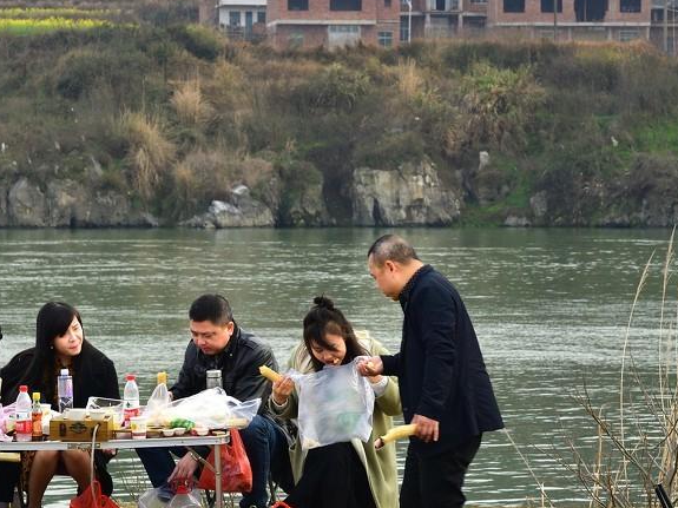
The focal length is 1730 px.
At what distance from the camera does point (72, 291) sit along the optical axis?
30.8 m

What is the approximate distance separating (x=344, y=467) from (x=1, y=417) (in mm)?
1475

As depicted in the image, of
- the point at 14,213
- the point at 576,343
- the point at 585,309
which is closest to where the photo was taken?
the point at 576,343

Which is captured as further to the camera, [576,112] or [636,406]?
[576,112]

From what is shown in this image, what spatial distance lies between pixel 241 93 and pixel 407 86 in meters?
5.80

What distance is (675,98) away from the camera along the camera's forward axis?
59927 millimetres

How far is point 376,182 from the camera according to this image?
184 feet

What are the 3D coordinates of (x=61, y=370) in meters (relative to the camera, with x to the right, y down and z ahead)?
(-1.24, 0.52, 7.76)

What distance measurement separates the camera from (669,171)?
55.0 m

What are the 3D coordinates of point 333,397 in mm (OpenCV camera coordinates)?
(-24, 592, 7109)

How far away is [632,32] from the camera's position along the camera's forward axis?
7115cm

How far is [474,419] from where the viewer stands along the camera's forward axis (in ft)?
20.6

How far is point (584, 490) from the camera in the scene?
12.4 m

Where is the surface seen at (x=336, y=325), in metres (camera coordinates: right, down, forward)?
(-0.01, 0.29, 7.00)

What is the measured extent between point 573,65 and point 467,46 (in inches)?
167

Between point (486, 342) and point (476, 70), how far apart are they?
3943 cm

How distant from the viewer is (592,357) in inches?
846

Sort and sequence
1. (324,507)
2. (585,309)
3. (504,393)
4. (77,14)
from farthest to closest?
(77,14) → (585,309) → (504,393) → (324,507)

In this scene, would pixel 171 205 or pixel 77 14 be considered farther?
pixel 77 14

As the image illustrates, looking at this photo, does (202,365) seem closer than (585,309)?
Yes

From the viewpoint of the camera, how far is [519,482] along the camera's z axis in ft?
43.2

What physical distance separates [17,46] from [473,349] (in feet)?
199

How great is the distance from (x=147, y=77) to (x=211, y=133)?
14.9 ft
